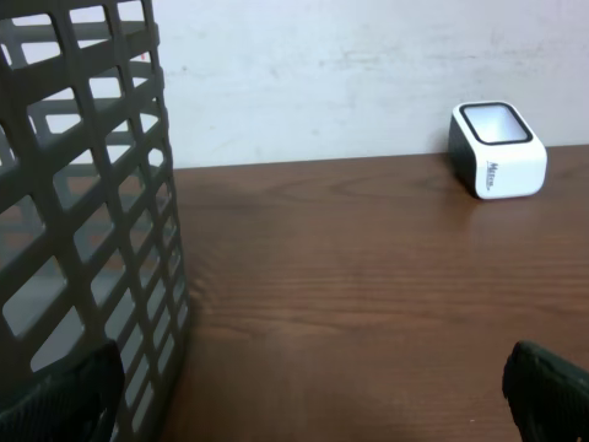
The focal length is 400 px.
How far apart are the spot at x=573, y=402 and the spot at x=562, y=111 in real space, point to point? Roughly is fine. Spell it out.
six hundred fifty-three millimetres
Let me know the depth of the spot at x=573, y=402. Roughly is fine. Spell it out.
seventy millimetres
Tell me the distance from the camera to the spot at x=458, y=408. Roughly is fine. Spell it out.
two hundred fifty-four millimetres
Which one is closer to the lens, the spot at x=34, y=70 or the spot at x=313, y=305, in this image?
the spot at x=34, y=70
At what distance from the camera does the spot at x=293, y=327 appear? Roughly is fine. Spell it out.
three hundred twenty-two millimetres
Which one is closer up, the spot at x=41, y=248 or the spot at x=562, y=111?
the spot at x=41, y=248
